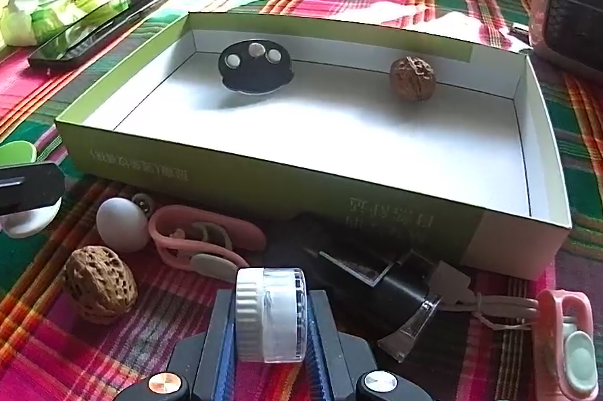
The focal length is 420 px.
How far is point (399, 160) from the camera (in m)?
0.206
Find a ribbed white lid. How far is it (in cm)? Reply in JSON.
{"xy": [270, 316], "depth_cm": 10.3}
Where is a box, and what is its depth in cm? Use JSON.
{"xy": [337, 124], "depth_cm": 22.9}
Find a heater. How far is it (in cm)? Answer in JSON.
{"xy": [601, 9], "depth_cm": 21.1}
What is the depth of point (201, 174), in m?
0.178
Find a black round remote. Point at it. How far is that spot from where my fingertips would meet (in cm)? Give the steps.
Where the fingertips would meet: at (269, 313), depth: about 12.9 cm
Black round remote: at (256, 67), depth: about 25.0 cm
Forward = object depth - fingertip depth = 25.0 - 12.9 = 12.1 cm
Right of the fingertips: about -0.7 cm
Down from the fingertips: about -11.8 cm
Total distance = sqrt(forward^2 + right^2 + down^2) = sqrt(12.1^2 + (-0.7)^2 + (-11.8)^2) = 16.9 cm
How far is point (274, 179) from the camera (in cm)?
16.3
